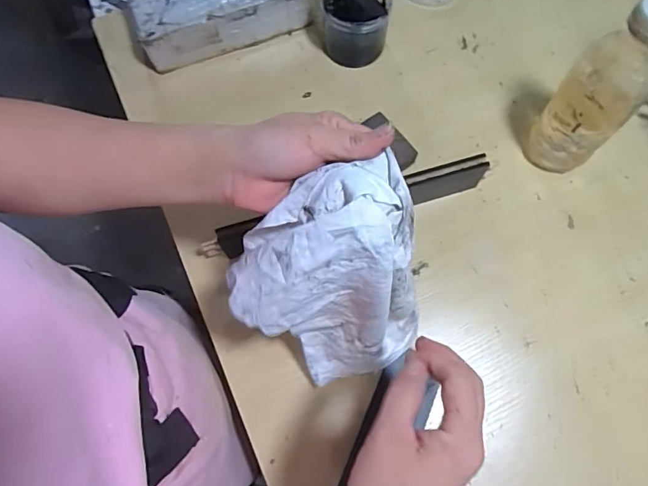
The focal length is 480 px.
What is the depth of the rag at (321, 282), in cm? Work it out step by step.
Endpoints: (321, 166), (321, 386)
True size ~ 17.3 cm
Size in the image = 386 - 166 = 220 px
Depth = focal length * true size / size in the image = 480 * 17.3 / 220 = 37.7 cm
